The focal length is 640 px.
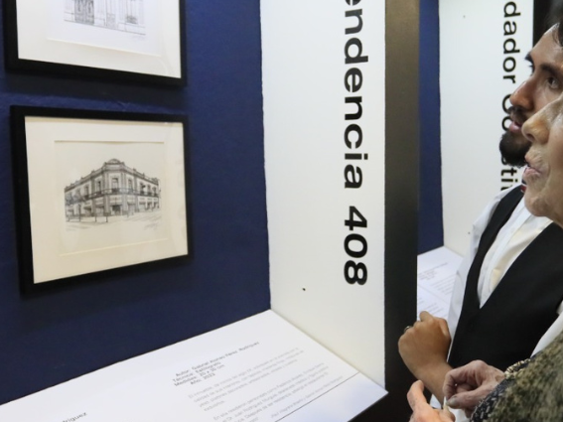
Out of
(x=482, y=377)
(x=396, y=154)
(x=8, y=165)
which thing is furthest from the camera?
(x=396, y=154)

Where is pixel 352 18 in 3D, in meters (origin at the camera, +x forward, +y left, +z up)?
(2.02, -0.23, 0.61)

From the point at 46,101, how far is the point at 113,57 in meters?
0.24

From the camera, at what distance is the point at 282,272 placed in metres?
2.33

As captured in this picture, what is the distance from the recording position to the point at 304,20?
2.15 m

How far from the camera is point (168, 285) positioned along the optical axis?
6.45 feet

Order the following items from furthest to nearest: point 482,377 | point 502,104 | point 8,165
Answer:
point 502,104 → point 8,165 → point 482,377

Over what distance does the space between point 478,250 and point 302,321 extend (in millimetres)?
801

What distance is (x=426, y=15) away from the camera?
3477mm

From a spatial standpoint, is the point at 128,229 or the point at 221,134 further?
the point at 221,134

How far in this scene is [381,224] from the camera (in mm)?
2035

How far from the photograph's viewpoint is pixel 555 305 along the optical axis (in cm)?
135

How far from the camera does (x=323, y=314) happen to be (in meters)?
2.23

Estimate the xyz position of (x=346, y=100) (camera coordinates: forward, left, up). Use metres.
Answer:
(2.07, -0.21, 0.36)

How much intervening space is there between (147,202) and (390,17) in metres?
0.93

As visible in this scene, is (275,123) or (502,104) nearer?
(275,123)

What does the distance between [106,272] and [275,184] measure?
0.76 m

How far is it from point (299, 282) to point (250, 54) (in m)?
0.83

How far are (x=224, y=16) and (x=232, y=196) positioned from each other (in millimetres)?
600

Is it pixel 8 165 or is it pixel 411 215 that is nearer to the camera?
pixel 8 165

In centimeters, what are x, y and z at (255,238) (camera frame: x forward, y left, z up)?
(230, 9, -10)

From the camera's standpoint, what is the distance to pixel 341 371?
6.96 feet

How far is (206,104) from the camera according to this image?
2.06m
